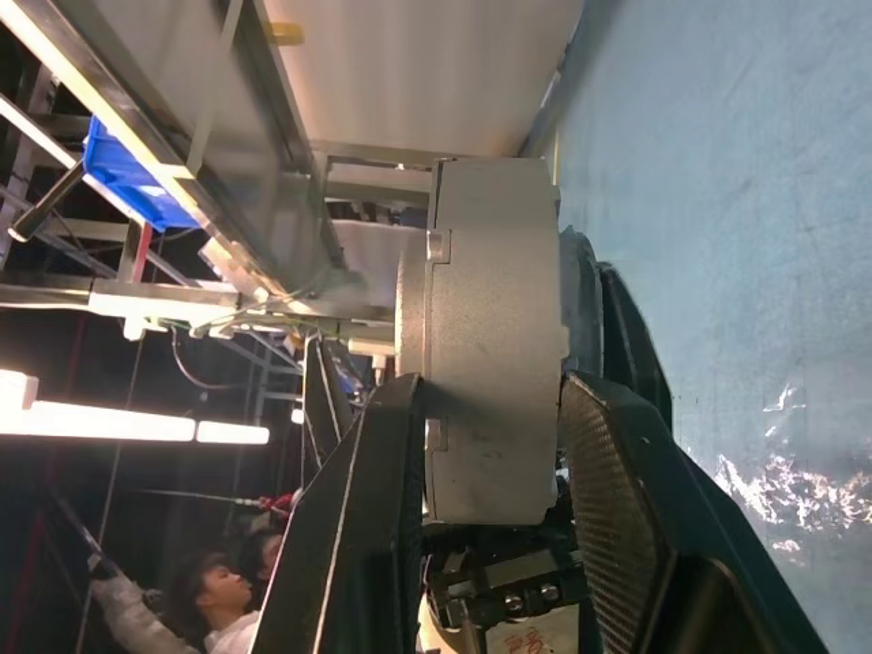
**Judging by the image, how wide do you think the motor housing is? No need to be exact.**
roughly 0.03 m

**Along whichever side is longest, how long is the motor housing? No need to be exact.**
roughly 0.08 m

